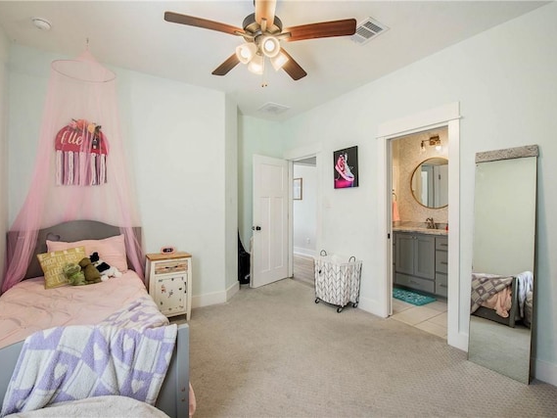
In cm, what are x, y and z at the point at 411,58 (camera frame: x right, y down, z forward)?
(133, -150, 268)

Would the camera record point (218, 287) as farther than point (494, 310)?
Yes

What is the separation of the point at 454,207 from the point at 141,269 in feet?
10.4

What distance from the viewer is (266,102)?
389cm

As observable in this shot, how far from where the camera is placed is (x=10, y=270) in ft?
7.65

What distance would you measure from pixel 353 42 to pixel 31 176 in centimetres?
305

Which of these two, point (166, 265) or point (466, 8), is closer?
point (466, 8)

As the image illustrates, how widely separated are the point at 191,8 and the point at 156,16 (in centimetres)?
32

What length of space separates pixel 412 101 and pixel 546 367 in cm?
249

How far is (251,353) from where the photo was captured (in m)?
2.34

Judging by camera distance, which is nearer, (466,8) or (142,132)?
(466,8)

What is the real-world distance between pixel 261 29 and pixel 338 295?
277cm

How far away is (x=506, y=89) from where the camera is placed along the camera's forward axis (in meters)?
2.14

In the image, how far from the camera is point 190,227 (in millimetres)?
3429

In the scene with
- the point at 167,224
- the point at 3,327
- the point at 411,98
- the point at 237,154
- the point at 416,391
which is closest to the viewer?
the point at 3,327

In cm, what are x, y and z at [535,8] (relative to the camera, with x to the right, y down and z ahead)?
(191, -149, 196)

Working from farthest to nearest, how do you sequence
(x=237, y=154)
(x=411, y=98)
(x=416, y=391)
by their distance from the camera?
(x=237, y=154), (x=411, y=98), (x=416, y=391)

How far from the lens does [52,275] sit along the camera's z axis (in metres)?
2.31

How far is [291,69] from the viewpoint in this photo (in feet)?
7.39

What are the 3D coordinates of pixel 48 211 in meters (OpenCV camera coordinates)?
(-2.17, 0.03, 2.65)

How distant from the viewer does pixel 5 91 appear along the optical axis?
2.46 meters

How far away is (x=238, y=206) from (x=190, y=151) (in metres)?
1.27

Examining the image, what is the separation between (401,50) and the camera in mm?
2545
